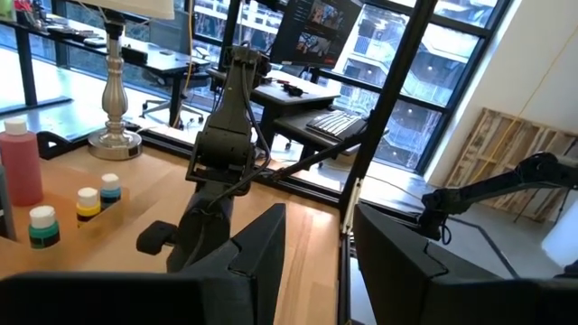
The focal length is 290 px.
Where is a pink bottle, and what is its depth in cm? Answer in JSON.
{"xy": [19, 143], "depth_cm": 49.2}
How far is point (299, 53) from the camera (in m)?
1.287
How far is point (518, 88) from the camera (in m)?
3.009
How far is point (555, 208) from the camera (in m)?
3.228
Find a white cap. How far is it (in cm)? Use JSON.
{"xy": [42, 215], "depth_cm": 41.2}
